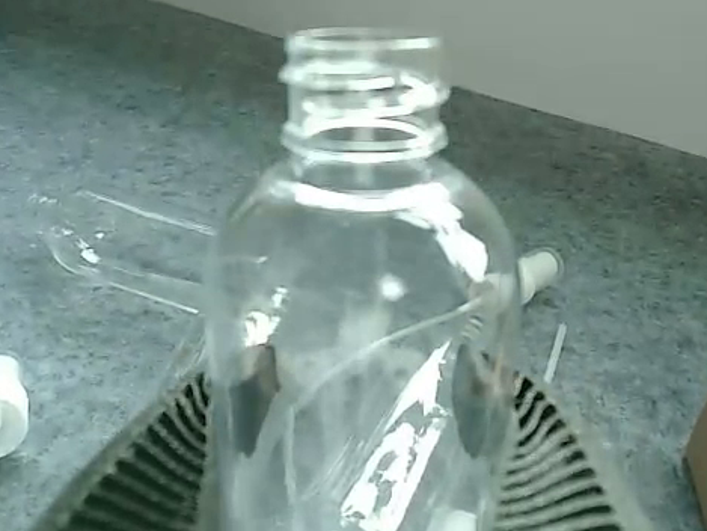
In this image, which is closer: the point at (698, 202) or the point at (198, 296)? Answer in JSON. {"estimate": "point at (198, 296)"}
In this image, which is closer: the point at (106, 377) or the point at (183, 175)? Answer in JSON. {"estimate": "point at (106, 377)"}
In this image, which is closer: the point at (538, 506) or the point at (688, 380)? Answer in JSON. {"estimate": "point at (538, 506)"}
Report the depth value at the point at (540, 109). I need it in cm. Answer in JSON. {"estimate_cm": 46.4}
